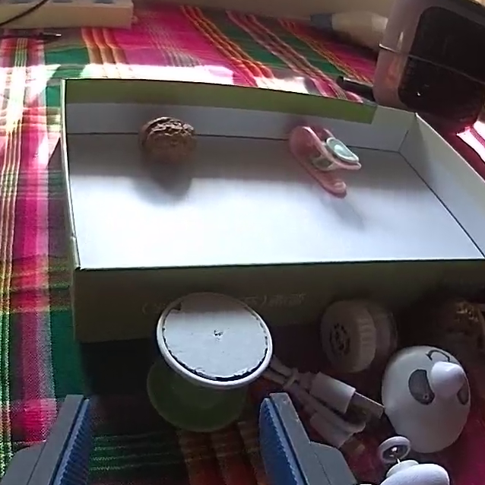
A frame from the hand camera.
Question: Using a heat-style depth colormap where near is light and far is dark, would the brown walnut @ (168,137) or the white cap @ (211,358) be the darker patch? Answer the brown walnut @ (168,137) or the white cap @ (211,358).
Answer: The brown walnut.

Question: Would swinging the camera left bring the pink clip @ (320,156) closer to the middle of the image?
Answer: No.

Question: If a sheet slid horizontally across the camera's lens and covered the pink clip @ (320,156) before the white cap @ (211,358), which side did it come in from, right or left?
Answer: Right.

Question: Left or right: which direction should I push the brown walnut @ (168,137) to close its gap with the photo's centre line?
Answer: Right.

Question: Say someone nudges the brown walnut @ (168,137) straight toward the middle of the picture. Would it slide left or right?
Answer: Right.

